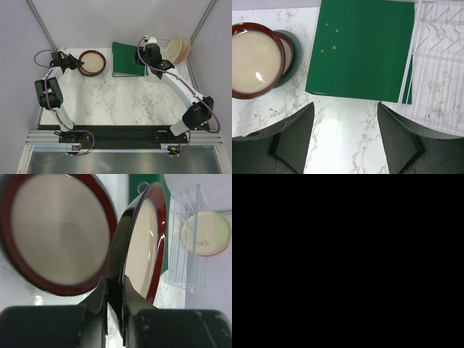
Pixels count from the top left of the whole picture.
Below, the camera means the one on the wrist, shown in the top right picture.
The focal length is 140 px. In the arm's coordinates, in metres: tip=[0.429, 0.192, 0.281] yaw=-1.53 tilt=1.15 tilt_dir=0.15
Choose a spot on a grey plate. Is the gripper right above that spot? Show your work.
Grey plate: at (299, 54)
Where the gripper would land: (367, 119)
Offset right in the image ≈ -0.219 m
Offset up in the image ≈ 0.215 m
Image right, in the arm's axes = (cos(yaw), sin(yaw)) = (cos(-1.53), sin(-1.53)) = (0.041, -0.999)
Image up, in the arm's axes = (-sin(yaw), cos(yaw)) = (0.999, 0.041)
Move = offset right · image right + offset up · image up = -0.219 · (0.041, -0.999) + 0.215 · (0.999, 0.041) = (0.206, 0.228) m
Goal = tip + move = (0.429, 0.192) + (0.206, 0.228) = (0.635, 0.420) m
Distance to move = √(0.206² + 0.228²) = 0.307 m
Lined up (within 0.02 m)? 0.307 ≥ 0.02, so no
